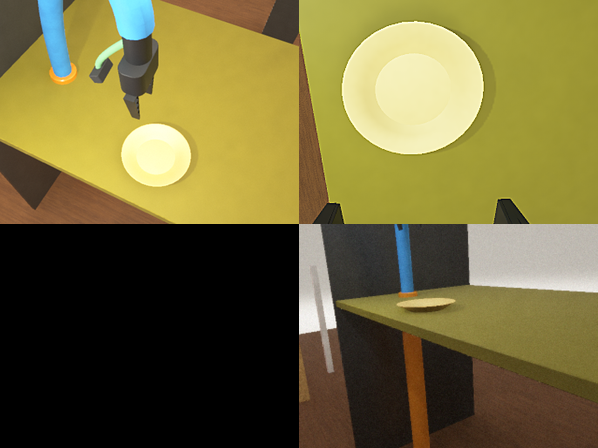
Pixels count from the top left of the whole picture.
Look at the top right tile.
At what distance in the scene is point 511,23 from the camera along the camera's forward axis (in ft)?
1.101

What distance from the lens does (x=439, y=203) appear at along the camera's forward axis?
0.464m

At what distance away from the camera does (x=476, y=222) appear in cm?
50.9

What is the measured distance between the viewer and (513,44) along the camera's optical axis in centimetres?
34.9

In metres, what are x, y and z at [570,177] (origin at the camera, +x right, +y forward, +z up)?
(0.240, 0.497, -0.131)

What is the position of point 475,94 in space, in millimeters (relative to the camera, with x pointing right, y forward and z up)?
(37, 350, 25)

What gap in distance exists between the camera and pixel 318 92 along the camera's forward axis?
32.0 cm

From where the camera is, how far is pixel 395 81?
333 millimetres

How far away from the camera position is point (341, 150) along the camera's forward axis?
0.369 m

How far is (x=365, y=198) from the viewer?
0.422m

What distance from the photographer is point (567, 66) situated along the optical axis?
38.3 cm

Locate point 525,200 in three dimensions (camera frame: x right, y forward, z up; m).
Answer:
(0.158, 0.505, -0.186)
